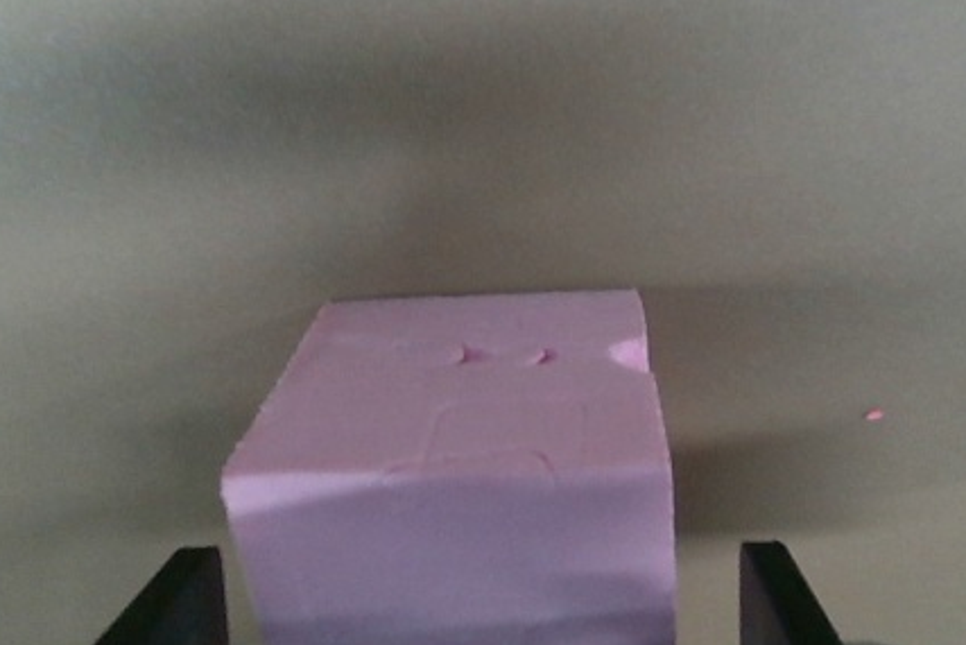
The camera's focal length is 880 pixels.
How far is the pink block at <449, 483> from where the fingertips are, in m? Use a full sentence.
The gap between the jaw tips and the pink block at <449, 483> is about 0.06 m.
